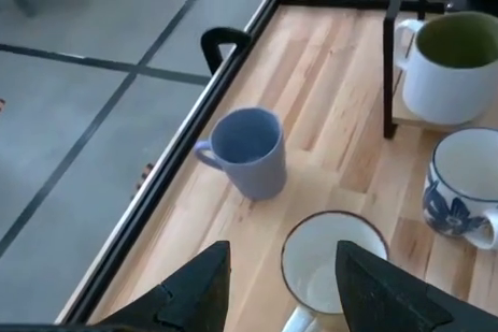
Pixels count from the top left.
In Hebrew reading order, which of the blue-grey mug at 245,143 or the white mug at 329,227 would be read first?
the white mug
If you stood behind the lens, would the white mug at 329,227 be on your right compared to the blue-grey mug at 245,143?
yes
